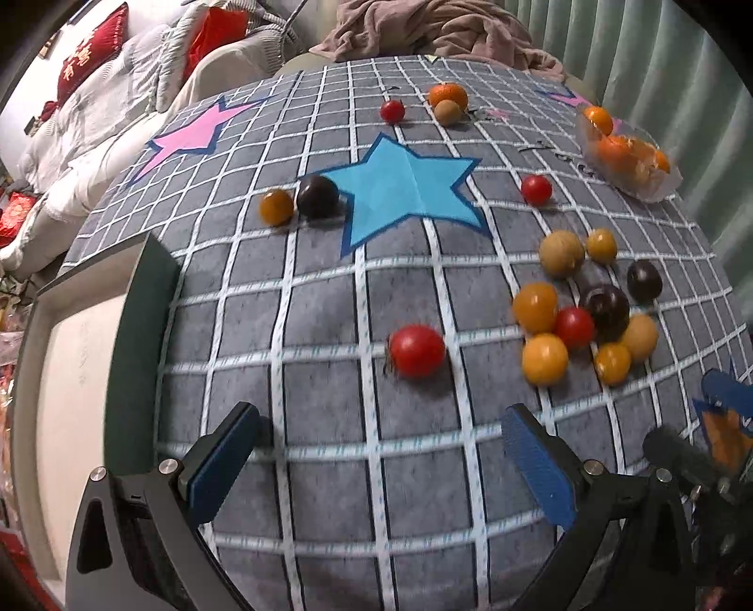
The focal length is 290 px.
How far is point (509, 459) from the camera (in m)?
0.103
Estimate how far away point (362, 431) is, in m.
0.112
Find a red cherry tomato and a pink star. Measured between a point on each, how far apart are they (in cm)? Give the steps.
Red cherry tomato: pixel (417, 347), depth: about 11.0 cm
Pink star: pixel (197, 138), depth: about 25.7 cm
Difference in the image plane: about 34.1 cm
Depth difference = 25.7 - 11.0 = 14.7 cm
Total distance = sqrt(difference in the image plane^2 + depth difference^2) = sqrt(34.1^2 + 14.7^2) = 37.1 cm
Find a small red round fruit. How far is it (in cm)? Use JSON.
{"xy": [534, 187], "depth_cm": 15.6}
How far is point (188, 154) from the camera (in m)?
0.237
